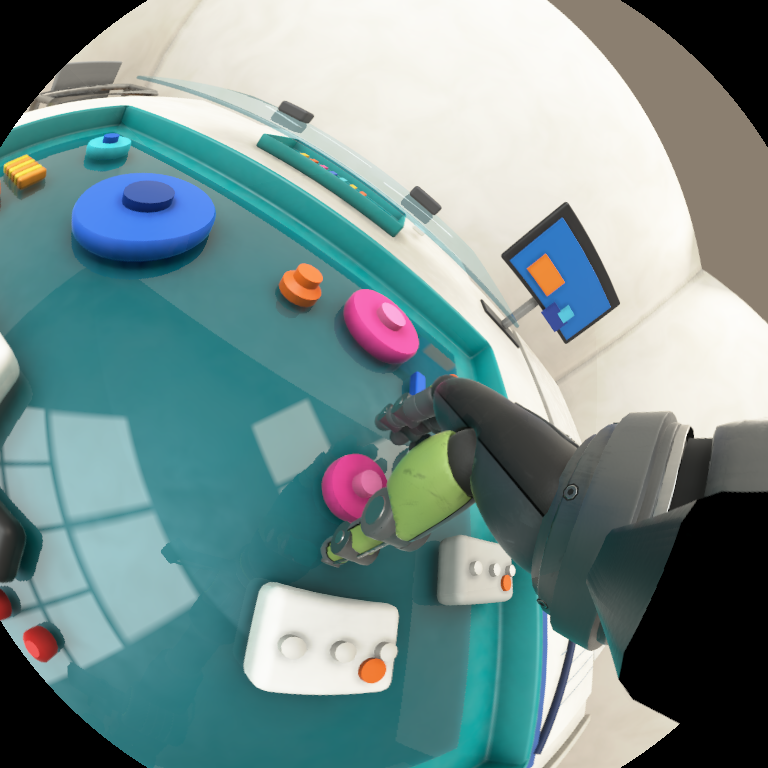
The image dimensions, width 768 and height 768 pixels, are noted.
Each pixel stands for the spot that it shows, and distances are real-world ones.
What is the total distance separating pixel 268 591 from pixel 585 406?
234.5 cm

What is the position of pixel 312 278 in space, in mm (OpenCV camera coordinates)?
(-67, -100, 237)

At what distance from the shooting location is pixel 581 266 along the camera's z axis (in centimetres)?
71.8

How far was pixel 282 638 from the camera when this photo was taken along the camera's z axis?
74 mm

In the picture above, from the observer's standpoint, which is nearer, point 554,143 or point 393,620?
point 393,620

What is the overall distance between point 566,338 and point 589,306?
0.170 meters

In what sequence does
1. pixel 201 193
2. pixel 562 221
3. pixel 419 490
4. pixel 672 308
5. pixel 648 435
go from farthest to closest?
pixel 672 308, pixel 562 221, pixel 201 193, pixel 419 490, pixel 648 435

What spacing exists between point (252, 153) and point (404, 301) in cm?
55.8

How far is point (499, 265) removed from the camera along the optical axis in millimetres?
1529

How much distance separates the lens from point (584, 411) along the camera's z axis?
68.37 inches

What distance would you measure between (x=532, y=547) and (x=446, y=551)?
162mm

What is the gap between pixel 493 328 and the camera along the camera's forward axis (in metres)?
0.878

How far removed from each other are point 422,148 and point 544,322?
4.773ft

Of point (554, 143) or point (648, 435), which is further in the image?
point (554, 143)

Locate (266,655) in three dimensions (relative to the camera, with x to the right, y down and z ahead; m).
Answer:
(-0.050, 0.116, 0.066)

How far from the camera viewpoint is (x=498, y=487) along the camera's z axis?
0.211 ft

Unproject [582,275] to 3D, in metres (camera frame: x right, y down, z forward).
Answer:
(0.713, -0.390, 0.740)

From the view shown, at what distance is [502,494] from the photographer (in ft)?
0.204

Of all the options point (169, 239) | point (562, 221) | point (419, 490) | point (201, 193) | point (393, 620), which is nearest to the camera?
point (419, 490)

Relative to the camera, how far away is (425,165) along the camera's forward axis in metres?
1.164

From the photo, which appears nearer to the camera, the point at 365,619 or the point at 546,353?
the point at 365,619

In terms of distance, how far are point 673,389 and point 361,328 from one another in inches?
86.98

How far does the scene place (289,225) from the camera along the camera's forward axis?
33.4 cm
